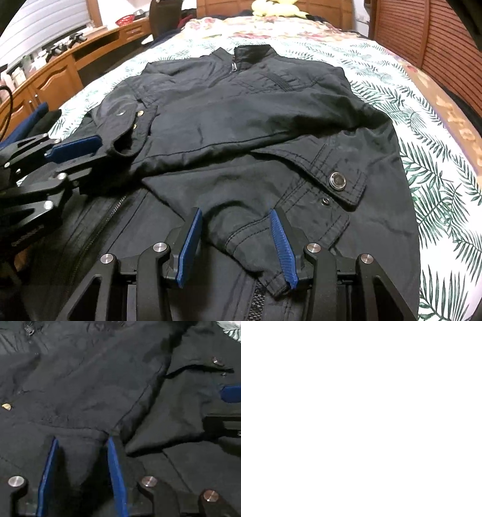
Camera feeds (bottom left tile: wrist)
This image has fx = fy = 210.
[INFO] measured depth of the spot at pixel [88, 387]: 19.0 cm
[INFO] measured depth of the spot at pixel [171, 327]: 26.7 cm
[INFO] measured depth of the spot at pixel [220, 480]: 14.5 cm
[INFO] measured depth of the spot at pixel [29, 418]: 16.5 cm
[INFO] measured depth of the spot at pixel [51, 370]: 23.8 cm
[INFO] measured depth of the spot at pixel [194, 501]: 8.0 cm
